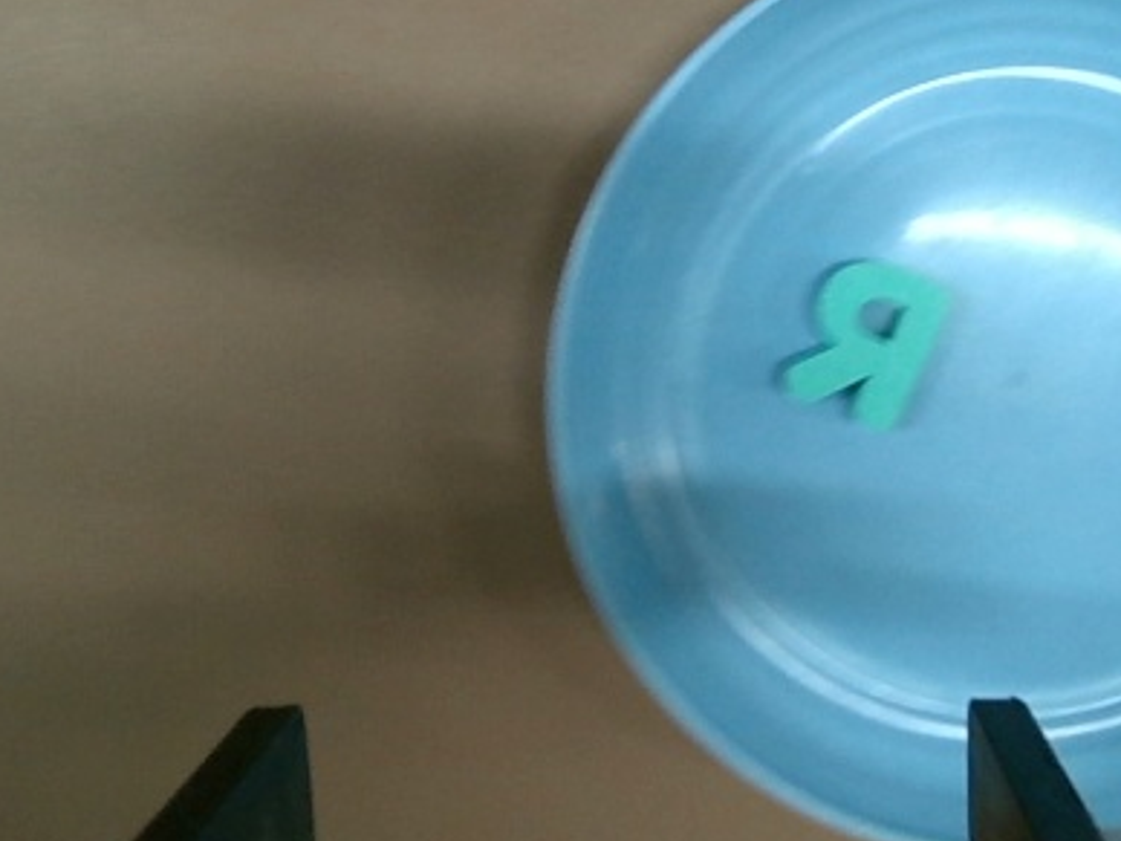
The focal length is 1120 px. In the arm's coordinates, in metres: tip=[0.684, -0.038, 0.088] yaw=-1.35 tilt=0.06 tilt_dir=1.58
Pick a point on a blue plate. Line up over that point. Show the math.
Blue plate: at (654, 567)
Spot straight below the gripper: (681, 545)
Offset right in the image ~ -0.005 m
Offset up in the image ~ -0.004 m
Image right, in the arm's axes = (cos(yaw), sin(yaw)) = (cos(-1.35), sin(-1.35)) = (0.219, -0.976)
Image up, in the arm's axes = (-sin(yaw), cos(yaw)) = (0.976, 0.219)
Move = offset right * image right + offset up * image up = -0.005 * (0.219, -0.976) + (-0.004) * (0.976, 0.219) = (-0.005, 0.004) m
Goal = tip + move = (0.684, -0.038) + (-0.005, 0.004) = (0.679, -0.034) m
Distance to move = sqrt((-0.005)**2 + 0.004**2) = 0.006 m
Already lined up (within 0.02 m)? 0.006 < 0.02, so yes
